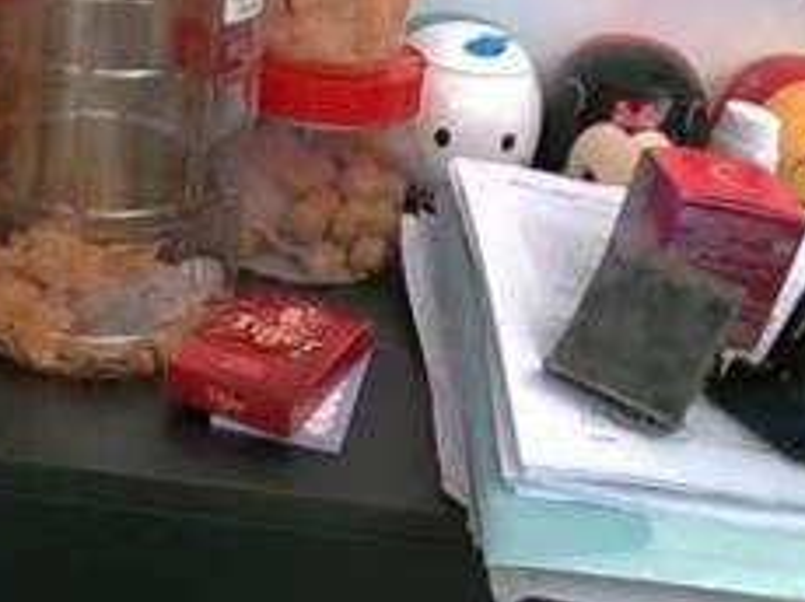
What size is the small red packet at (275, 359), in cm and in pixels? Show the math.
Physical size ≈ 6.4 cm
Opposite edges: (198, 333), (334, 380)
Size in the image = √((334 - 198)² + (380 - 333)²) = 144 px
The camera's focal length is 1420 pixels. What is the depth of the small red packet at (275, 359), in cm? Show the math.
Depth = focal length · physical size / size in the image = 1420 · 6.4 / 144 = 63.1 cm
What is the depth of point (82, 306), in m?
0.637
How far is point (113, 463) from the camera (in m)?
0.583
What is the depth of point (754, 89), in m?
0.836
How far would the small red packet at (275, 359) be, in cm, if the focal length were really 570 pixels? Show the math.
Depth = focal length · physical size / size in the image = 570 · 6.4 / 144 = 25.3 cm
